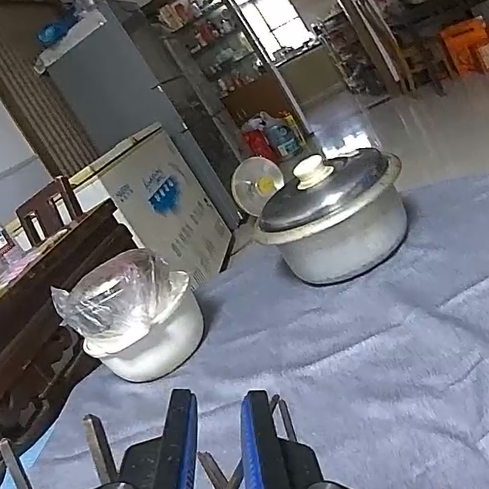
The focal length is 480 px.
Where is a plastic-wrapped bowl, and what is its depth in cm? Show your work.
Position in the image: (176, 332)
Opposite edges: (107, 367), (202, 317)
Size in the image = √((202 − 107)² + (367 − 317)²) = 107 px
Actual size ≈ 14.6 cm
Distance from the camera = focal length × actual size / size in the image = 480 × 14.6 / 107 = 65.5 cm
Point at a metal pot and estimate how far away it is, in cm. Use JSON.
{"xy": [339, 220], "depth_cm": 52.1}
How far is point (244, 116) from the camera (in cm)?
440.0
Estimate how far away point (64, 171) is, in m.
2.73
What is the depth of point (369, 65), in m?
4.36
